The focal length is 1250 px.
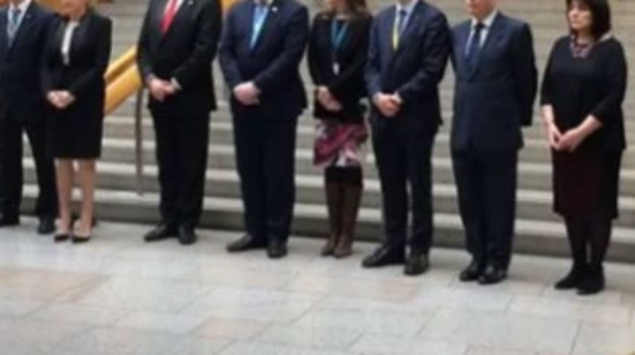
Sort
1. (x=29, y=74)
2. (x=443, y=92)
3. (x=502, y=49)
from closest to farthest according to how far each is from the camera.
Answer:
(x=502, y=49)
(x=29, y=74)
(x=443, y=92)

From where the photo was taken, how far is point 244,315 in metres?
5.52

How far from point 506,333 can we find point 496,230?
1.07 metres

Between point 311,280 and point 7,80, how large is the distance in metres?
2.32

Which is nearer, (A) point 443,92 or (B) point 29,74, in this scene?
(B) point 29,74

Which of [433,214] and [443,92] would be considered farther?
[443,92]

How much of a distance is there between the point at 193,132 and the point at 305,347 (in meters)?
2.28

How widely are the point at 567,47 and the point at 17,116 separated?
3.21 meters

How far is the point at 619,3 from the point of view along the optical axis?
11108mm

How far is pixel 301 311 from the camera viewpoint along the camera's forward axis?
561 cm

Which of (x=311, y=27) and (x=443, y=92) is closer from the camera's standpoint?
(x=311, y=27)

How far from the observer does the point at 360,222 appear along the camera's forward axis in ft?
23.8

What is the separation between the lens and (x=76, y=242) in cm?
706

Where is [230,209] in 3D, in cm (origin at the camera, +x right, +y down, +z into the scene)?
(-52, 19, 756)

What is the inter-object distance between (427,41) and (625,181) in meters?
1.84

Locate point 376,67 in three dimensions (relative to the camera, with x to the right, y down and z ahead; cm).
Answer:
(30, -57, 646)

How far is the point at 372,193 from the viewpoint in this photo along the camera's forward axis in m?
7.59

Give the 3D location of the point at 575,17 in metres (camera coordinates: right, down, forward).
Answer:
(1.24, -0.77, 5.96)

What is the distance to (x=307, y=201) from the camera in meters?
7.67

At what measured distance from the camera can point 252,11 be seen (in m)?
6.84

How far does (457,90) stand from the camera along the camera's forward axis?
6257mm

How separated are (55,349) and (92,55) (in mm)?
2488

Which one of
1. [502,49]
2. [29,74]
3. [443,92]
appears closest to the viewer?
[502,49]
